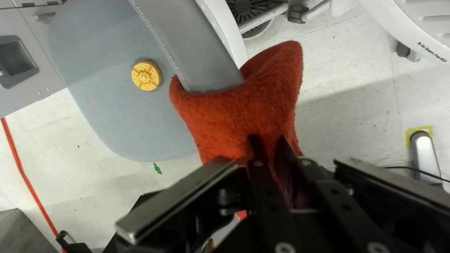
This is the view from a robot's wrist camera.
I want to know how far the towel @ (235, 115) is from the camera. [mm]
147 mm

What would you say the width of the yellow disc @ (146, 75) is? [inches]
3.1 in

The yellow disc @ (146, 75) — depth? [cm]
63.6 cm

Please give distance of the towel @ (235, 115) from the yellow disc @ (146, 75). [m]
0.541 m

